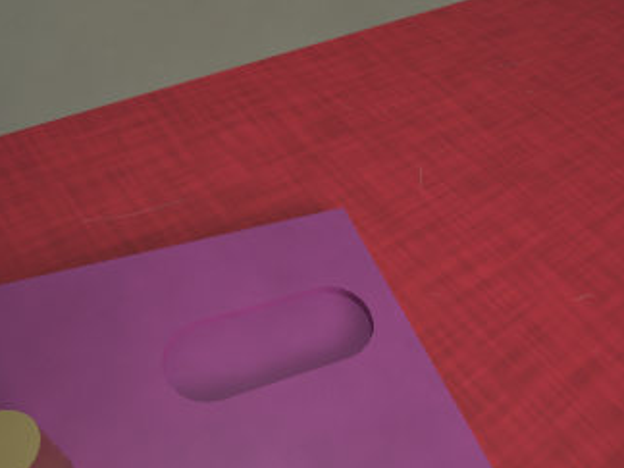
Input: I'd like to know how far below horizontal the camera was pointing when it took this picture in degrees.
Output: About 49 deg
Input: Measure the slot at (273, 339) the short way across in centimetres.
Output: About 3.7 cm
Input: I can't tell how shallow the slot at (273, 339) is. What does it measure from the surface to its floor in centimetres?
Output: About 0.5 cm
